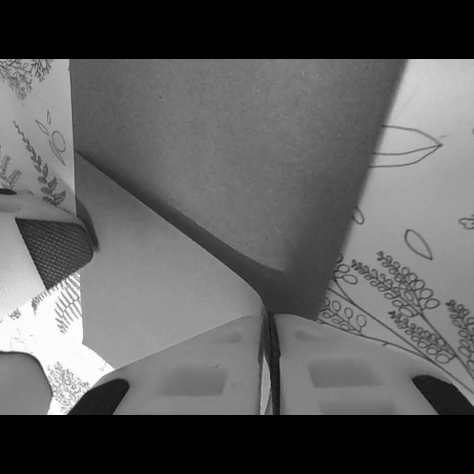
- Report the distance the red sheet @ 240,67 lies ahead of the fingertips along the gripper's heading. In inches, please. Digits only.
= 0.8
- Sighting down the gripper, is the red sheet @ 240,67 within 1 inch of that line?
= No.
